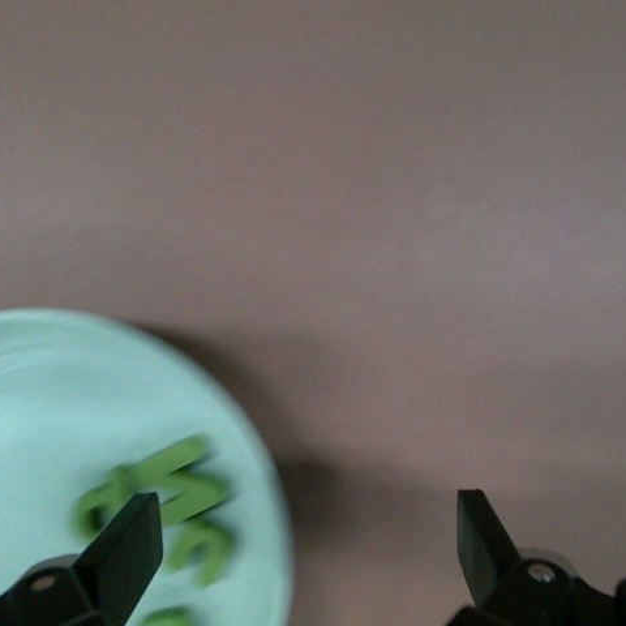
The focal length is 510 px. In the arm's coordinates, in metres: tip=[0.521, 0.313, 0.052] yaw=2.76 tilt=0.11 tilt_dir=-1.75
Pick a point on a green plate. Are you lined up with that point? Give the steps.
Green plate: pixel (43, 398)
Going straight down, the gripper lands at: (320, 450)
Gap right in the picture ≈ -0.117 m
Gap up in the picture ≈ 0.025 m
Picture right, in the arm's axes = (cos(yaw), sin(yaw)) = (cos(2.76), sin(2.76)) = (-0.928, 0.372)
Picture up, in the arm's axes = (-sin(yaw), cos(yaw)) = (-0.372, -0.928)
Move = gap right · picture right + gap up · picture up = -0.117 · (-0.928, 0.372) + 0.025 · (-0.372, -0.928) = (0.099, -0.067) m
Goal = tip + move = (0.521, 0.313) + (0.099, -0.067) = (0.620, 0.246) m
Length of the move = √(0.099² + (-0.067)²) = 0.120 m
Lined up (within 0.02 m)? 0.120 ≥ 0.02, so no
